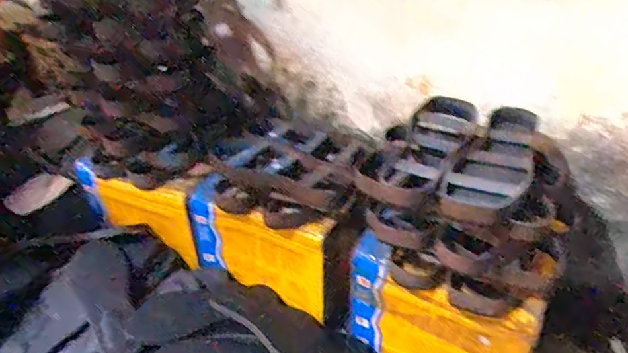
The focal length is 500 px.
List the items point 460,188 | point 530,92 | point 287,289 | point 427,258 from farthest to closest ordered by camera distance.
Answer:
point 287,289 → point 530,92 → point 427,258 → point 460,188

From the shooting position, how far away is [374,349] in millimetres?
806

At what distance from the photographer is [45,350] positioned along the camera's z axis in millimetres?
782

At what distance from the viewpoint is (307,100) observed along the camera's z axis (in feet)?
3.072

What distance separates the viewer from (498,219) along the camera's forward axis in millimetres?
574

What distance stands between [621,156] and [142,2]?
0.732 m

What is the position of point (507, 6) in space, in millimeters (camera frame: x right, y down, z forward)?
(276, -242, 717)

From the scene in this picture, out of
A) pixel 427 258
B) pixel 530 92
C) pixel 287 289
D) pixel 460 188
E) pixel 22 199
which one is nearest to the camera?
pixel 460 188

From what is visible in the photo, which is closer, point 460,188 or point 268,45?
point 460,188

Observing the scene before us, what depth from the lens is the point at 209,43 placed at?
3.121 feet

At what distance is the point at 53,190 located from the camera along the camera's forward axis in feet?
3.187

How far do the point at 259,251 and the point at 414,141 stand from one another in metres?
0.336

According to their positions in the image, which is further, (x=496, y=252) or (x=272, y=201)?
(x=272, y=201)

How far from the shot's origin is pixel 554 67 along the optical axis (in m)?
0.715

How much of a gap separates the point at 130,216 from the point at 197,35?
35.2 cm

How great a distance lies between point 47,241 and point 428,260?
64.2 cm

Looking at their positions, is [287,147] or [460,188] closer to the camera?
[460,188]

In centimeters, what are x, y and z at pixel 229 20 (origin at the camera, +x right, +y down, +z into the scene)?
(-16.1, -29.8, 95.8)

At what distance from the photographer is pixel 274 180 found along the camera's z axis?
0.805 m

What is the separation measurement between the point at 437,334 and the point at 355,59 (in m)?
0.462

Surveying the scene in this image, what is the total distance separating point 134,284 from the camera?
915 mm

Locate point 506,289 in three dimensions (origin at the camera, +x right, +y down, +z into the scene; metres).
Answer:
(0.236, 0.140, 0.618)

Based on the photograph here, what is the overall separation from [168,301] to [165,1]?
495mm
